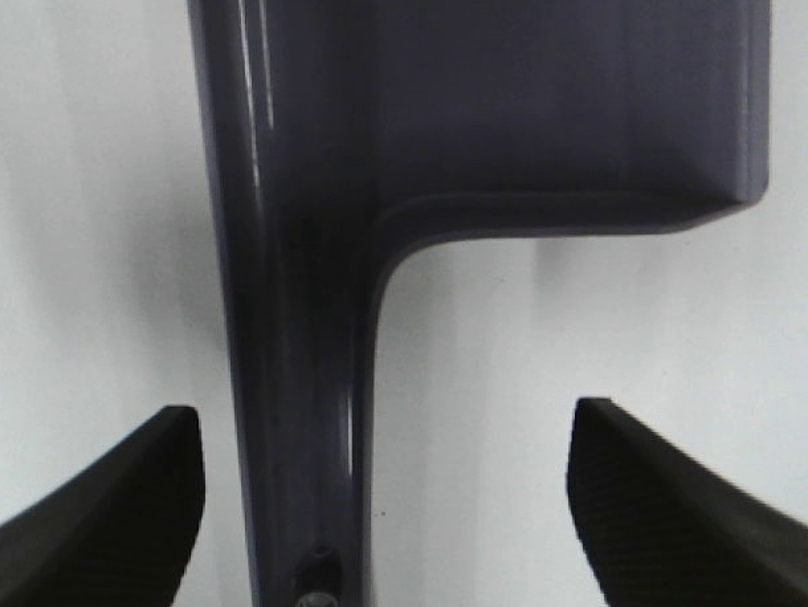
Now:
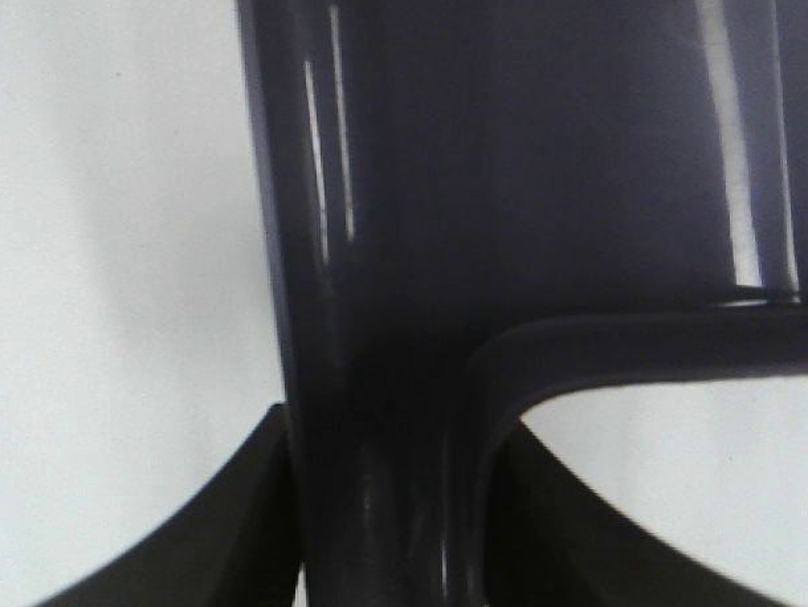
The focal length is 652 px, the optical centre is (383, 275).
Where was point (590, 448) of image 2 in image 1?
[516, 351]
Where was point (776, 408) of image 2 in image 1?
[710, 308]
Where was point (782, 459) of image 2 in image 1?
[712, 361]
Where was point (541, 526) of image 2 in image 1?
on the gripper
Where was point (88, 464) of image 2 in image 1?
out of view
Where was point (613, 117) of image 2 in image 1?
out of view
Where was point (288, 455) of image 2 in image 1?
on the gripper
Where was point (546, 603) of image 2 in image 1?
on the gripper
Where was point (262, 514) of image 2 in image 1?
on the gripper
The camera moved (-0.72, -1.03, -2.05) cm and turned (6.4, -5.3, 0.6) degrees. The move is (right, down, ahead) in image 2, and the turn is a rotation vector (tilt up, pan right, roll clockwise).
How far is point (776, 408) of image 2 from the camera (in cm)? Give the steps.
In image 1: (710, 308)
Lens distortion: small
Without the rotation = (710, 308) rotated by (-6.4, 5.3, -0.6) degrees = (795, 382)
Shift in y = 382 − 408 = -26 px
Pixels from centre = 382 − 275 = 107 px
Depth = (focal length × move down − pixels from centre × move ahead) ÷ shift = (652 × (-1.03) − 107 × (-2.05)) ÷ (-26) = (-671.56 − (-219.35)) ÷ (-26) = -452.21 ÷ (-26) = 17.4 cm
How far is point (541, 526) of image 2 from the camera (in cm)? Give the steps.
In image 1: it moves with the camera, so can't triangulate
Depth by eye ≈ 8.6 cm
